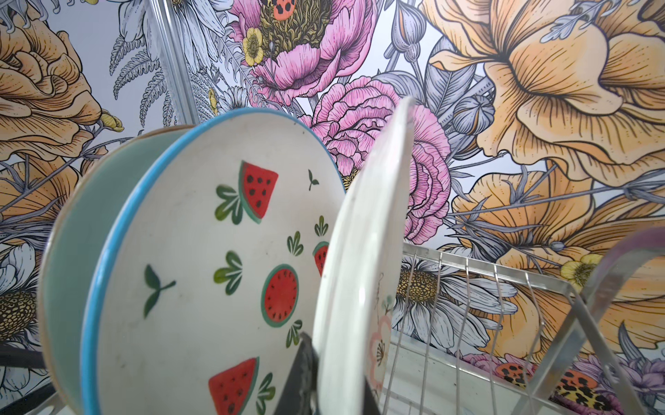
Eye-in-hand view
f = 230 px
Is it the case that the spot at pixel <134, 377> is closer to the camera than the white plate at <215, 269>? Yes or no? Yes.
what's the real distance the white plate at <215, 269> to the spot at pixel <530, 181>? 41.0 cm.
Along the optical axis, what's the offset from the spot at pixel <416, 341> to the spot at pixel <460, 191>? -15.5 cm.
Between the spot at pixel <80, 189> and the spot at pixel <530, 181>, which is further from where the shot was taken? The spot at pixel <530, 181>.
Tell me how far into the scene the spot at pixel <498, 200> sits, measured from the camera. 35.6 cm.
